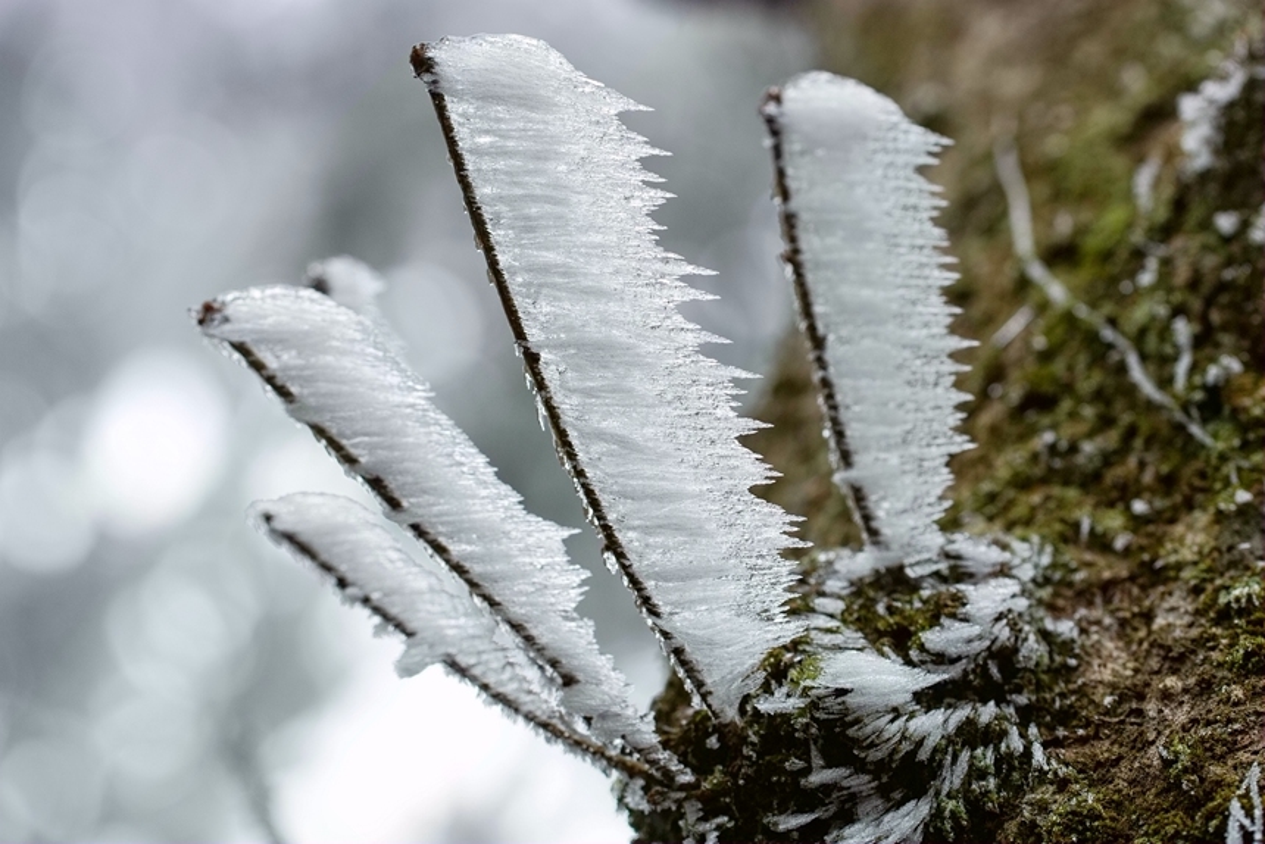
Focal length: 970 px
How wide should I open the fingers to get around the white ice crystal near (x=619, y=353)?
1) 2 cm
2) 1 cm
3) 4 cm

1)

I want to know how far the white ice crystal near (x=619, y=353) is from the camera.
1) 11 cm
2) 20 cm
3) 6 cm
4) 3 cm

1)

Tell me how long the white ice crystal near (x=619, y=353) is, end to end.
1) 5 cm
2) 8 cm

2)

